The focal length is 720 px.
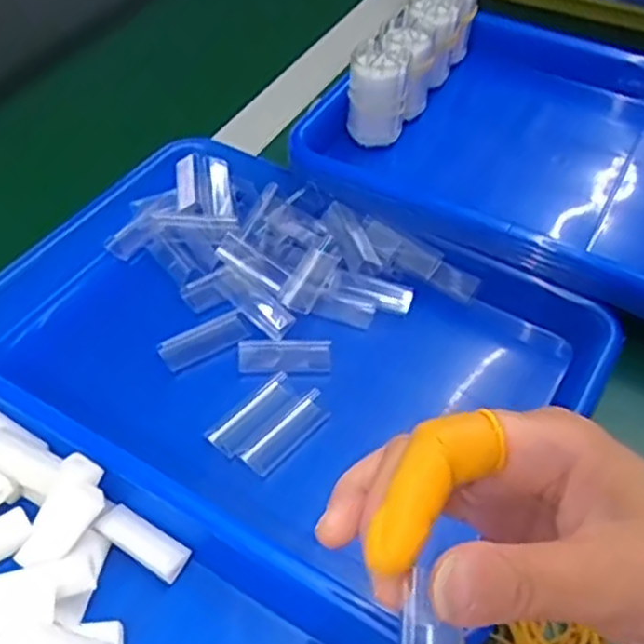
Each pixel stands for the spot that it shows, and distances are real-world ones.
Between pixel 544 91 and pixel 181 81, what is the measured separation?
37.10 inches

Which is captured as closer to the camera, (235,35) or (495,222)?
(495,222)

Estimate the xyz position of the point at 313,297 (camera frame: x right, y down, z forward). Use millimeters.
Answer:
(-6, -15, 452)

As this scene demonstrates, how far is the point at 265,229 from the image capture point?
18.66 inches

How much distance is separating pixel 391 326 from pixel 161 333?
144 millimetres

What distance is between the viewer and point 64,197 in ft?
5.065

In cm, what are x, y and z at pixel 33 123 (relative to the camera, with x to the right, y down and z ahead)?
(-59.6, -41.0, 150.4)

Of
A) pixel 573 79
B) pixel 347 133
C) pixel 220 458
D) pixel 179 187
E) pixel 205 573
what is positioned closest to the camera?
pixel 205 573

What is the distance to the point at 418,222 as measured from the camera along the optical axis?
47.1cm

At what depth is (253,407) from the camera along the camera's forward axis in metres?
0.403

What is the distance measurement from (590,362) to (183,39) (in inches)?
45.24

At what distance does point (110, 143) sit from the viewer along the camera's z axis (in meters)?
1.498

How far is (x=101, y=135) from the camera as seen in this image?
1505 millimetres

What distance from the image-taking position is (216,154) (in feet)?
1.697

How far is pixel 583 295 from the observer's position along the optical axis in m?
0.447

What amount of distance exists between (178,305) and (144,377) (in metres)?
0.056

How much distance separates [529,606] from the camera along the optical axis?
191mm

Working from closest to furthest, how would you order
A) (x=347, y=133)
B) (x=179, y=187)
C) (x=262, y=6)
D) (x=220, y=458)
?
(x=220, y=458) < (x=179, y=187) < (x=347, y=133) < (x=262, y=6)

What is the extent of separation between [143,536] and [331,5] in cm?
103.1

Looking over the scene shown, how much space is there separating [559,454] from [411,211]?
0.937 feet

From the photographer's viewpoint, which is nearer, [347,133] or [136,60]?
[347,133]

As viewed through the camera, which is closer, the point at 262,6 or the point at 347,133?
the point at 347,133

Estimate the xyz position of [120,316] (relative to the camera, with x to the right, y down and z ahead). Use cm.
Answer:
(-13.0, -0.3, 46.2)
